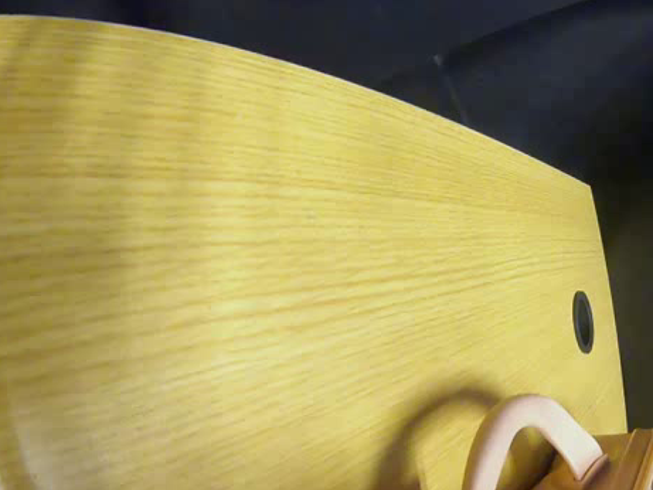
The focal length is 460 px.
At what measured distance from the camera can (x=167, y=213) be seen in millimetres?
102

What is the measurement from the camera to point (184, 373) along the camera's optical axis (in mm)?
96

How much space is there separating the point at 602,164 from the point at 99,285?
1.573 feet

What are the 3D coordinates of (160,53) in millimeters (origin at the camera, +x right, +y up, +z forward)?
(-48, 57, 104)

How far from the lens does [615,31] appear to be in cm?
36.7

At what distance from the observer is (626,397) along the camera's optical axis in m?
0.385

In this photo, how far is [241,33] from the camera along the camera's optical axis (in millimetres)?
515

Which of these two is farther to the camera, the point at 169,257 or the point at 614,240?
the point at 614,240

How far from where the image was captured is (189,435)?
9.2cm

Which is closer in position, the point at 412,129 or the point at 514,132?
the point at 412,129

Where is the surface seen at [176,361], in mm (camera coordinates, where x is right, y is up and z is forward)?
(-36, -28, 96)

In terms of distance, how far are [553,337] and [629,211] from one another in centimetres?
24.0

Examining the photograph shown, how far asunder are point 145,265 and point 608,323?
16.87 inches

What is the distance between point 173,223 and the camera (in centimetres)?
10.3

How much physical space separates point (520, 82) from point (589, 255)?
25.1 centimetres

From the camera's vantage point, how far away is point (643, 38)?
0.350m

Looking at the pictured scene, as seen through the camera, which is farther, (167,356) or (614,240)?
(614,240)
